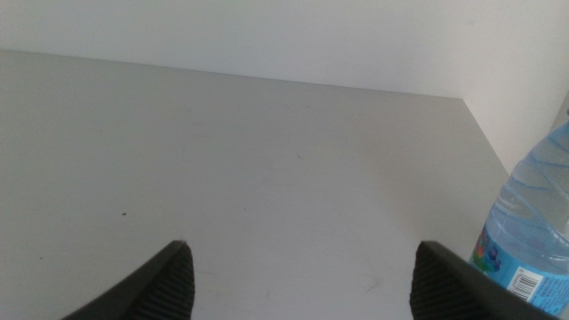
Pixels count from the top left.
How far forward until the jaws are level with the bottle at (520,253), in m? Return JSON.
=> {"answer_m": 0.111}
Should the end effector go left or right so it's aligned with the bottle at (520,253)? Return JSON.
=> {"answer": "right"}
